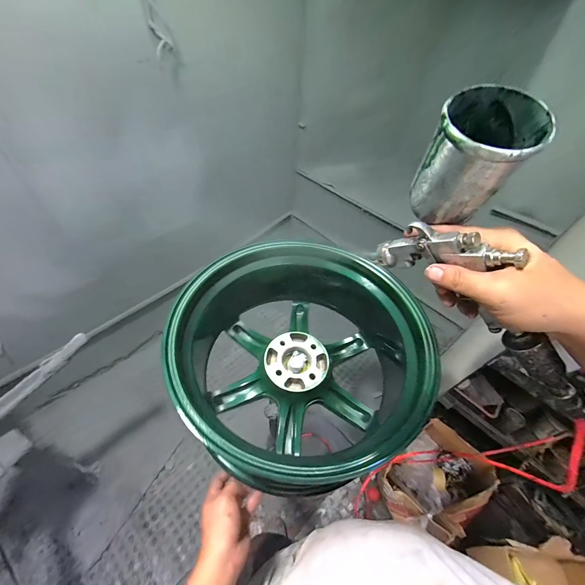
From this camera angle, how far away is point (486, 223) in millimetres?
1067

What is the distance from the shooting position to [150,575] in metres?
1.05

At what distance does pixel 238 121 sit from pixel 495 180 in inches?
38.26

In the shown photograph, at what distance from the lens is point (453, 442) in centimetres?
126.0

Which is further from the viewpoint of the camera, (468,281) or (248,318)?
(248,318)

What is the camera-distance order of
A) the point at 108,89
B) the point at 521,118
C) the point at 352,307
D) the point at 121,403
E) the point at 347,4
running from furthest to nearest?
the point at 121,403
the point at 347,4
the point at 108,89
the point at 352,307
the point at 521,118

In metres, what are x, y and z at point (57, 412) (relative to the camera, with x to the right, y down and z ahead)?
(-1.283, 0.653, 1.456)

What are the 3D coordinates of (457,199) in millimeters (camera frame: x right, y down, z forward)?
(148, -83, 239)

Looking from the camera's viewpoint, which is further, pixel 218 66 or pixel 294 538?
pixel 294 538

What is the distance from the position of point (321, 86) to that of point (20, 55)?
1.17 meters

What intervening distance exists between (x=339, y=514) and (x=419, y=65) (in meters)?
1.93

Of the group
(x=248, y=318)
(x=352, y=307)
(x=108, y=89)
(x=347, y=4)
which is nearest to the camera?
(x=352, y=307)

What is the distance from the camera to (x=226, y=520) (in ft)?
1.32

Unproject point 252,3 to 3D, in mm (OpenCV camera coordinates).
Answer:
(-178, -1275, 1179)

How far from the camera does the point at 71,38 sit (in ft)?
2.48

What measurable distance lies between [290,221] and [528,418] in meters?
1.55

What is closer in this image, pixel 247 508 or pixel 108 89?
pixel 247 508

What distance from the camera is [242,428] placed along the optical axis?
1.39 m

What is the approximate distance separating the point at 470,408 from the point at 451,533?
47.5 centimetres

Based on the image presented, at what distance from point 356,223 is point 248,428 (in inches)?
50.35

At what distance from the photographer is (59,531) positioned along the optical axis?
1.11 metres

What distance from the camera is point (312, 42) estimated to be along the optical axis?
4.101ft

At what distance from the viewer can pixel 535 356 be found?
27.3 cm
